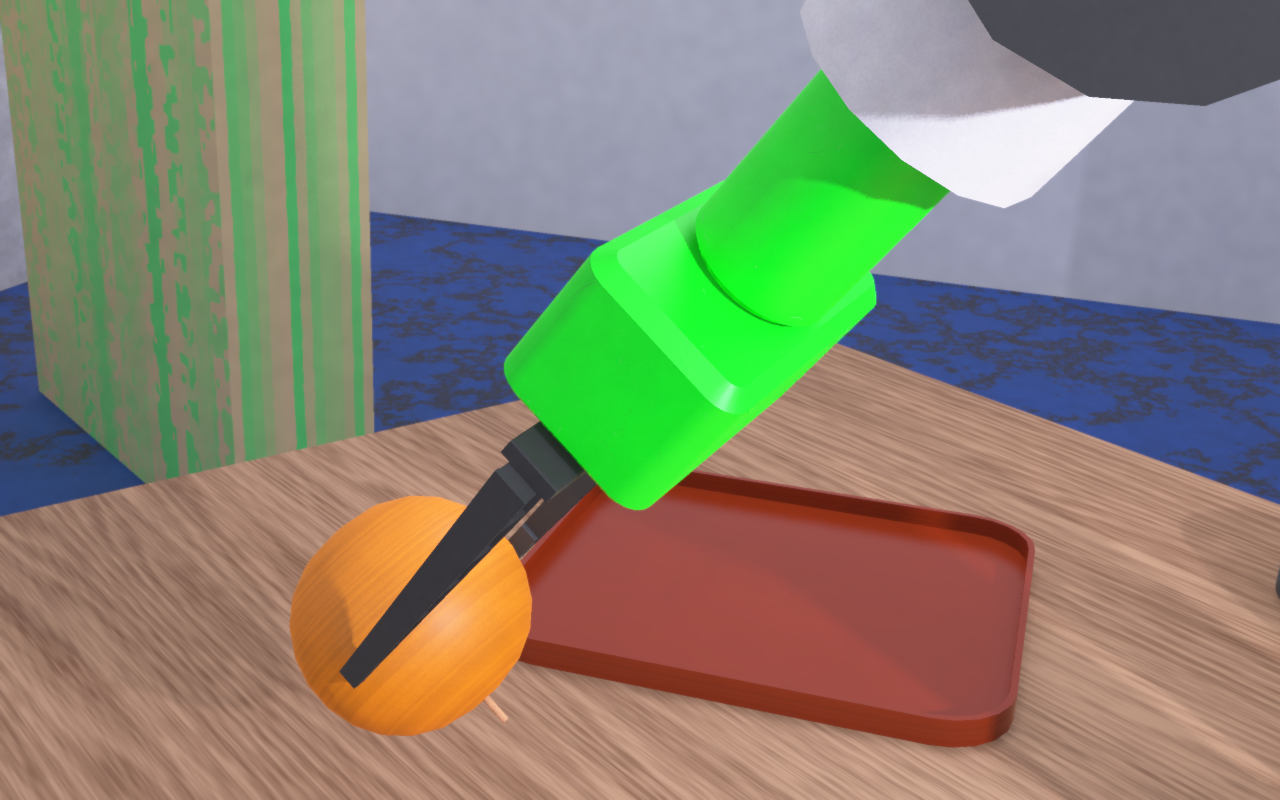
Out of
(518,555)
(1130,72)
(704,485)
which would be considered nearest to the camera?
(1130,72)

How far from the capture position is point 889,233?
339 millimetres

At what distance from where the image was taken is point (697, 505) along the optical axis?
785 mm

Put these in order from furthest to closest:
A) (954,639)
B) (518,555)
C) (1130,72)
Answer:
1. (954,639)
2. (518,555)
3. (1130,72)

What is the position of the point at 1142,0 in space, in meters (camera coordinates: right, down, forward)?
(0.088, -0.070, 0.254)

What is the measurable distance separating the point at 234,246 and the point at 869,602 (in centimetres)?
143.1

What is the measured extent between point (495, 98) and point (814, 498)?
10.965 feet

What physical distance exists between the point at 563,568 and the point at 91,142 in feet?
5.884

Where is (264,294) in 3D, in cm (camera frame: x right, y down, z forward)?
(-51.2, -14.4, 197.7)

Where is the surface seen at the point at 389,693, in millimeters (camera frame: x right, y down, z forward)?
(-79, 92, 456)

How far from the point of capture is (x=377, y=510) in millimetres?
479

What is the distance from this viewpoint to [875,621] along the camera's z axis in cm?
67.1

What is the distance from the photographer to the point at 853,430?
91.1 centimetres

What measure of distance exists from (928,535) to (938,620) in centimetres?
9.4

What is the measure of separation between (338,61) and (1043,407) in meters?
1.592

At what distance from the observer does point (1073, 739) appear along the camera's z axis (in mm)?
591

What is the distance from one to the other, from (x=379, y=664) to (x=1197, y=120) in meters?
3.370

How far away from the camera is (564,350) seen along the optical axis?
353 mm

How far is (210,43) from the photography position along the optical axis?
182.7cm

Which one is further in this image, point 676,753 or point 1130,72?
point 676,753

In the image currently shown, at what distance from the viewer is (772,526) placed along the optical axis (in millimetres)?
764

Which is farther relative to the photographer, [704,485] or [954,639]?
[704,485]

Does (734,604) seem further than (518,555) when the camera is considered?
Yes
